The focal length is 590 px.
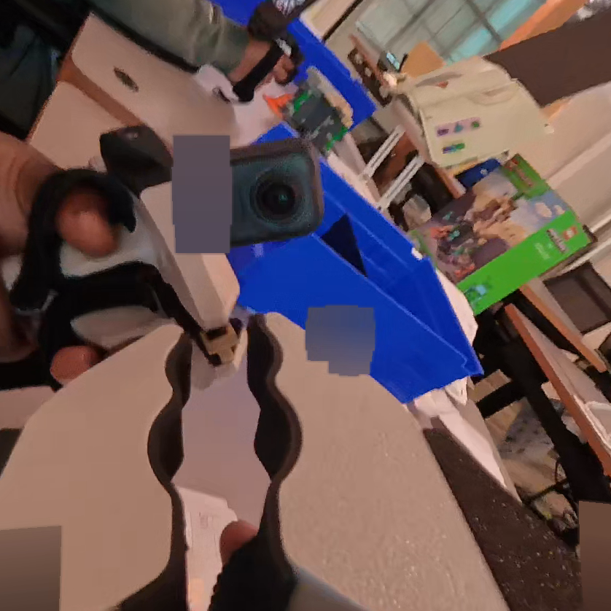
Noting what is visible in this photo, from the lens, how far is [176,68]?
86.8cm

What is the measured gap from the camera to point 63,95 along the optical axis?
22.12 inches

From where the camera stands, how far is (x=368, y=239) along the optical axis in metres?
0.774

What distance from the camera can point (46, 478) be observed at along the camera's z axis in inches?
3.04

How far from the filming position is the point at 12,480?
0.076 m
